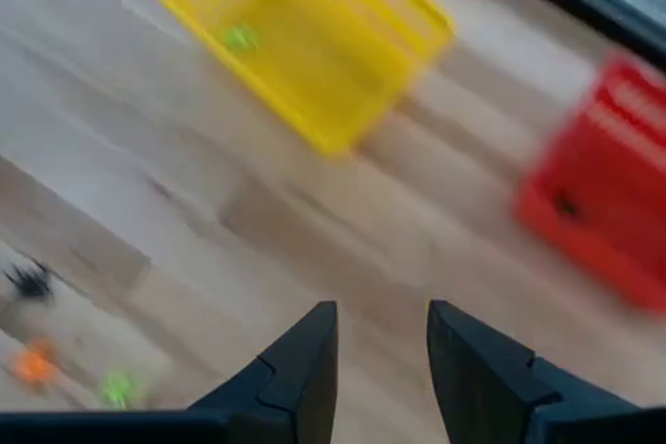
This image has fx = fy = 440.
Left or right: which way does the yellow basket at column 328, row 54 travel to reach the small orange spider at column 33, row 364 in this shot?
left

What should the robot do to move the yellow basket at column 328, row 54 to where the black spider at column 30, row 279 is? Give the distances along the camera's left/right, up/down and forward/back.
left: 19.0 centimeters, down: 15.8 centimeters, back: 3.2 centimeters

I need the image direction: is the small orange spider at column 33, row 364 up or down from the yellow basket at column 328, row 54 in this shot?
down

